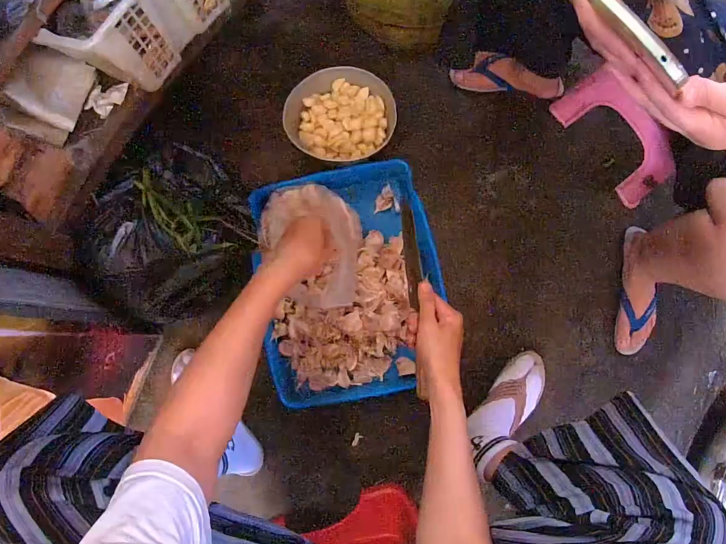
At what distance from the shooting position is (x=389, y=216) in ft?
2.087

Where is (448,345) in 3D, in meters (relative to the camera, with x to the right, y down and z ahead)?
(0.100, 0.084, 0.425)

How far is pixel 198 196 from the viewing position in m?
0.523

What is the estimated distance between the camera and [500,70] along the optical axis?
65.3 cm

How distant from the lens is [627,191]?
0.651m

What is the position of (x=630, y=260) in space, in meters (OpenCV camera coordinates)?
(0.532, -0.028, 0.614)

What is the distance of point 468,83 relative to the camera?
2.170 ft

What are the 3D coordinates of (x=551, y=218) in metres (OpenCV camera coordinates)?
(0.368, -0.104, 0.666)

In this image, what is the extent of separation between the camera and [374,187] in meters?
0.632

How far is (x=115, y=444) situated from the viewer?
0.873ft

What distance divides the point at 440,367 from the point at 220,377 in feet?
0.776

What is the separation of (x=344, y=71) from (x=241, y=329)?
51.2cm

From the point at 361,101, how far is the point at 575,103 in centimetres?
46.2

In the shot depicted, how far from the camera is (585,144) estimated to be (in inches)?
26.54

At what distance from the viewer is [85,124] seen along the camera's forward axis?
0.424 m

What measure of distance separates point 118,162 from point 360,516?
2.142 ft
